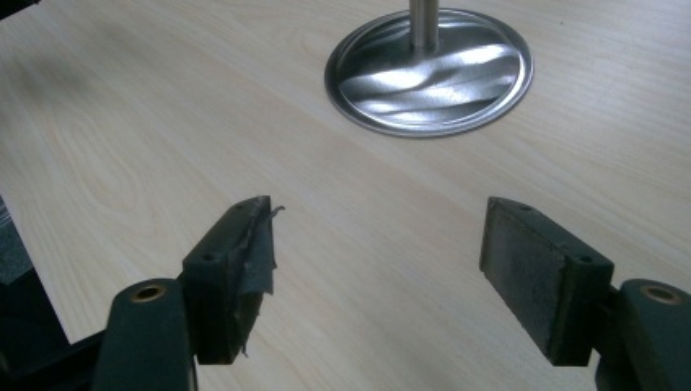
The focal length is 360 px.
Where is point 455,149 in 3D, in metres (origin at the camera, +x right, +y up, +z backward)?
(0.067, 0.028, -0.215)

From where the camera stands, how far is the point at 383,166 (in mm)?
216

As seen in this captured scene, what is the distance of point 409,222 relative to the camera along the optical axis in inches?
7.59

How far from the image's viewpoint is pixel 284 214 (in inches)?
8.22

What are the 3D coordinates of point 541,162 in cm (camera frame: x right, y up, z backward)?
(11.2, 1.9, -20.0)

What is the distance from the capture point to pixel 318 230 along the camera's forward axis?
0.653ft

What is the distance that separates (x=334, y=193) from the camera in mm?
211

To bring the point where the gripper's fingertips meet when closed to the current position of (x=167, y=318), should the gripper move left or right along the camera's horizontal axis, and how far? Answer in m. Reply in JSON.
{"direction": "left", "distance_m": 0.038}

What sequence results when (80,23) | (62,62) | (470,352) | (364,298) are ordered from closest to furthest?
(470,352)
(364,298)
(62,62)
(80,23)

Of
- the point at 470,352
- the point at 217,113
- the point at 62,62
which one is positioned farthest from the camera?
the point at 62,62

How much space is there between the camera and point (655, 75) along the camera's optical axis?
223 mm

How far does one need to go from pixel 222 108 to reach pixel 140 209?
96 millimetres

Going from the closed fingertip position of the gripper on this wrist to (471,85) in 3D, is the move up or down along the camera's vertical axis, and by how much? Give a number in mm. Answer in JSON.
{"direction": "up", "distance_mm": 78}

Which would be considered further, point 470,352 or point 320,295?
point 320,295

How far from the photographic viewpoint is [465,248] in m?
0.179

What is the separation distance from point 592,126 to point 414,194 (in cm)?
11.5

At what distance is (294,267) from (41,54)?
1.286 ft

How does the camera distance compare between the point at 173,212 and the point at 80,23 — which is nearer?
the point at 173,212

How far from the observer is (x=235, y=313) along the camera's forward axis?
70mm

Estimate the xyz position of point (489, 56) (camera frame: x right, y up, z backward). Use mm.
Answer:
(99, 95, -241)

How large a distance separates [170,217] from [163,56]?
0.190 metres

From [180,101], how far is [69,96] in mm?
120

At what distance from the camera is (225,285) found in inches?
2.65

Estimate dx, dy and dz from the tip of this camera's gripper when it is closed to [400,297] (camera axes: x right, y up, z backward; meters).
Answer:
(0.018, -0.043, -0.059)

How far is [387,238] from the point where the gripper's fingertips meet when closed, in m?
0.080

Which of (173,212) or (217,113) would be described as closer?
(173,212)

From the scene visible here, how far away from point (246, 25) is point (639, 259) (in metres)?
0.345
